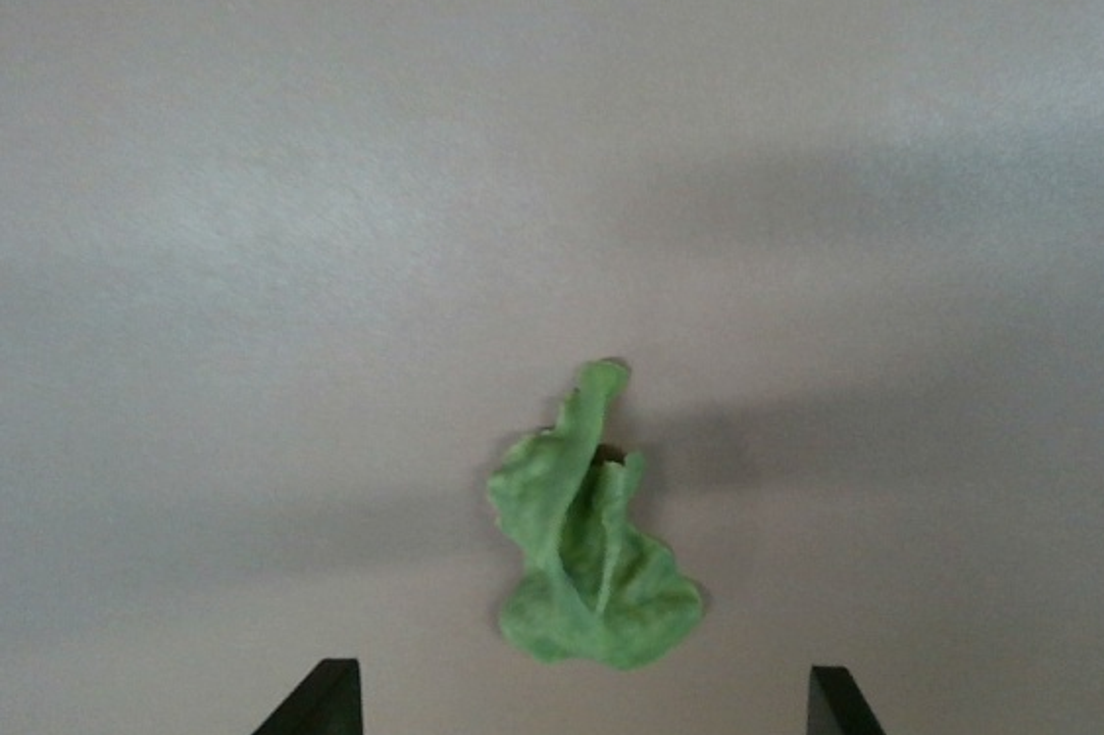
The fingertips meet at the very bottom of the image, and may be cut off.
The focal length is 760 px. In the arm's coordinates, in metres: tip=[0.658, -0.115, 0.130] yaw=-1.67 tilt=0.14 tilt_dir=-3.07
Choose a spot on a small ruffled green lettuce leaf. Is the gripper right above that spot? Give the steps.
Small ruffled green lettuce leaf: pixel (602, 594)
Spot straight below the gripper: (596, 523)
Error right in the image ≈ 0.001 m
Error up in the image ≈ -0.022 m
Image right, in the arm's axes = (cos(yaw), sin(yaw)) = (cos(-1.67), sin(-1.67)) = (-0.099, -0.995)
Image up, in the arm's axes = (-sin(yaw), cos(yaw)) = (0.995, -0.099)
Move = error right × image right + error up × image up = 0.001 × (-0.099, -0.995) + (-0.022) × (0.995, -0.099) = (-0.022, 0.001) m
Target = tip + move = (0.658, -0.115) + (-0.022, 0.001) = (0.636, -0.114) m
Distance to move = √((-0.022)² + 0.001²) = 0.022 m
Lined up (within 0.02 m)? 0.022 ≥ 0.02, so no
